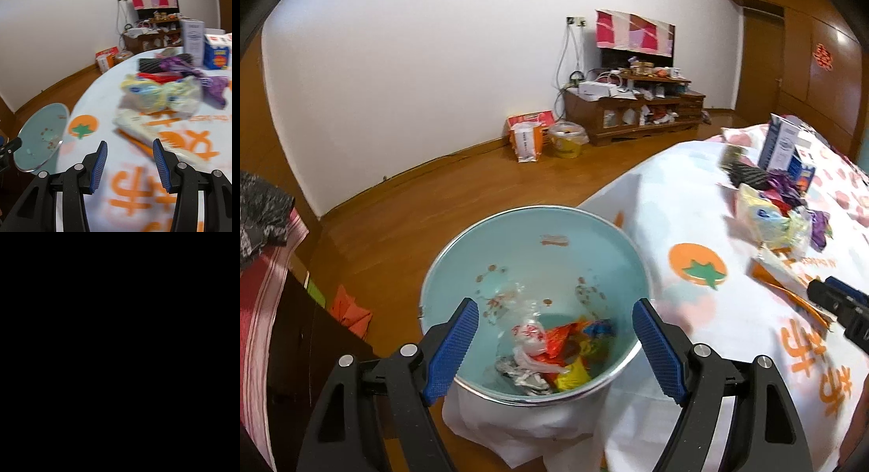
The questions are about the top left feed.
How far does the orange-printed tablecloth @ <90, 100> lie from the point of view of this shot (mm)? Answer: Approx. 286 mm
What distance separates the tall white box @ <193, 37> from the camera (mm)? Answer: Approx. 222 mm
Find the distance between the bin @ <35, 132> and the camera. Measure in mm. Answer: Approx. 374 mm
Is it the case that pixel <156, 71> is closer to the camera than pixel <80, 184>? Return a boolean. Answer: False
